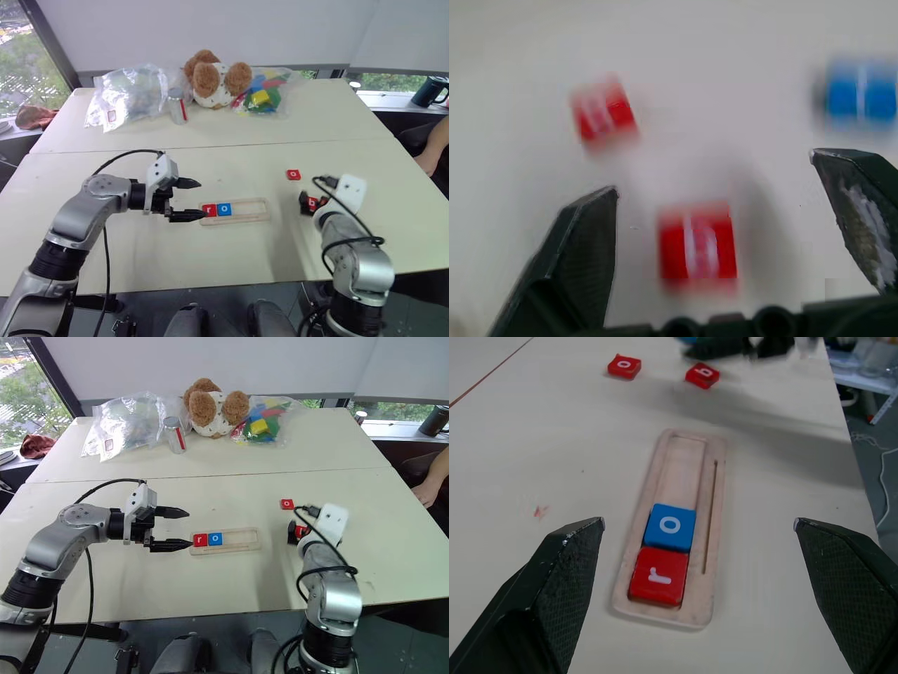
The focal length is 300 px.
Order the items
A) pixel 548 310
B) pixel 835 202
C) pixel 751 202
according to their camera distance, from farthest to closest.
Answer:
pixel 751 202, pixel 835 202, pixel 548 310

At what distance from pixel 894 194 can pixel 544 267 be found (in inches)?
3.02

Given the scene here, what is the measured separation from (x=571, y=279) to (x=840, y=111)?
0.421 ft

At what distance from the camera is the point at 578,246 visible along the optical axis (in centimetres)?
7.3

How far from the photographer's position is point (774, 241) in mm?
119

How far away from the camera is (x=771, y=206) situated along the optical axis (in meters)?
0.125

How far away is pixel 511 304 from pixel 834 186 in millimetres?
86

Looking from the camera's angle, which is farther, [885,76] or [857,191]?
[885,76]

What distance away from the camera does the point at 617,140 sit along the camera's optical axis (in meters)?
0.149

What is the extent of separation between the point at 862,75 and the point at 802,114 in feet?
0.097

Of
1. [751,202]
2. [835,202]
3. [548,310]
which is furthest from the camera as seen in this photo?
[751,202]

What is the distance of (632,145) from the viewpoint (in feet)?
0.490

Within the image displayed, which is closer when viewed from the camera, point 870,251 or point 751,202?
point 870,251

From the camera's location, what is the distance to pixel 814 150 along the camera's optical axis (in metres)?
0.099

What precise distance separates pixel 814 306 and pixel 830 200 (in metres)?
0.045

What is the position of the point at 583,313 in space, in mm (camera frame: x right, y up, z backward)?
(-21, -34, -70)

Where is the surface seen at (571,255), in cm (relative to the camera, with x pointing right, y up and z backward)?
(-2.4, -2.0, -6.9)

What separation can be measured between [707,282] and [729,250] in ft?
0.047

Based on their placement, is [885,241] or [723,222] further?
[723,222]

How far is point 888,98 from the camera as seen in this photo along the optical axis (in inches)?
5.00

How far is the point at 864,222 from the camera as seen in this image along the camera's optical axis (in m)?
0.074

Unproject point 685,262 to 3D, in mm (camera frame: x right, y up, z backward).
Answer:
(5, -34, -109)

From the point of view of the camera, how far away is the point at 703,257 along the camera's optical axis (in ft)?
0.354
